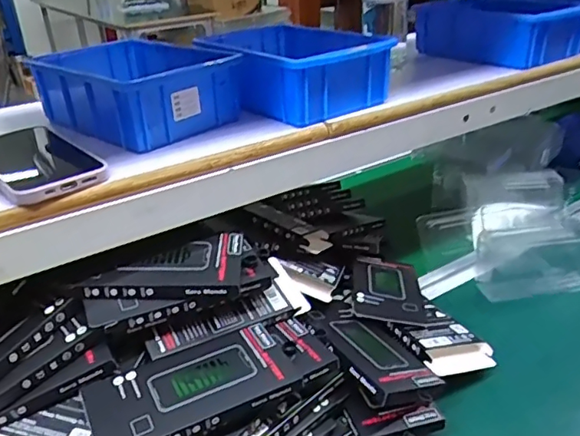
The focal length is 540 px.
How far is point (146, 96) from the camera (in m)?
0.527
